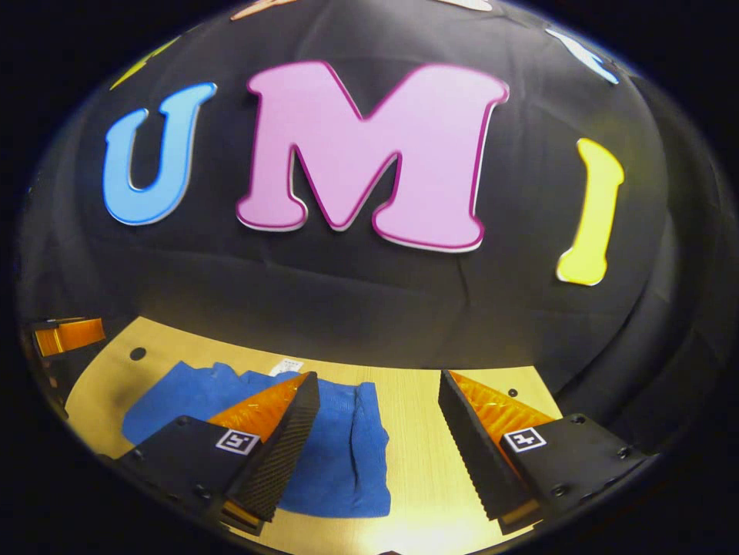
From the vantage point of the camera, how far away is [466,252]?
35.4cm

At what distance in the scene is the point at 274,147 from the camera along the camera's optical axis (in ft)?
0.94

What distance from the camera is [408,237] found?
0.35m

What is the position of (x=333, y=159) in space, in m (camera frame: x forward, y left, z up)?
(0.294, 0.048, 0.179)

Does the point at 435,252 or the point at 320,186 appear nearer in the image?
the point at 320,186

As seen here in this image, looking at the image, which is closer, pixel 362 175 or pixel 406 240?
pixel 362 175

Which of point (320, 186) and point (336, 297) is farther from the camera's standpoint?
point (336, 297)

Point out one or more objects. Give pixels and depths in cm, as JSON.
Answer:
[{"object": "black cloth wall", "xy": [355, 301], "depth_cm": 41.7}, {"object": "pale wooden table", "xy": [416, 432], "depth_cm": 35.2}]

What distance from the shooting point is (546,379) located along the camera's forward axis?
1.825ft

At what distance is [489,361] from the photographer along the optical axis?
50.1 centimetres

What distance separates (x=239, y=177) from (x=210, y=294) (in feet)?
0.91

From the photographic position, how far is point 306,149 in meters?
0.29

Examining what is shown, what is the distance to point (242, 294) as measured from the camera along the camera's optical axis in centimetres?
42.6

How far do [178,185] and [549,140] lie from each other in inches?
24.30

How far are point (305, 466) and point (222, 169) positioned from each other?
52.4 cm

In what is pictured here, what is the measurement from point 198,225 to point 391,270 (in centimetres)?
34.9

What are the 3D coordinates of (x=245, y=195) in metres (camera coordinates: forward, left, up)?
(0.325, 0.190, 0.143)

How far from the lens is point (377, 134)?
0.891 feet
